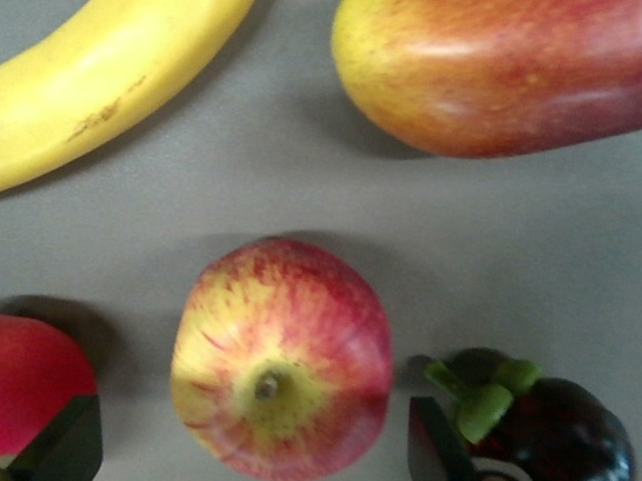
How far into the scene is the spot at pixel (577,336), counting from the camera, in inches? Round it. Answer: It's about 8 inches away.
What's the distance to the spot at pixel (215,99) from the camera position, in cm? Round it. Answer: Looks like 19 centimetres.
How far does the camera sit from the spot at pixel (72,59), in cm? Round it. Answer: Looks like 15 centimetres.
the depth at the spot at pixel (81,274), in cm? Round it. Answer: 20 centimetres.
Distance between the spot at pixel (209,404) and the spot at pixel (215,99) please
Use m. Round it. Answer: approx 0.11 metres
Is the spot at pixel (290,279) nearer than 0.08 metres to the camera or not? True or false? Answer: False.
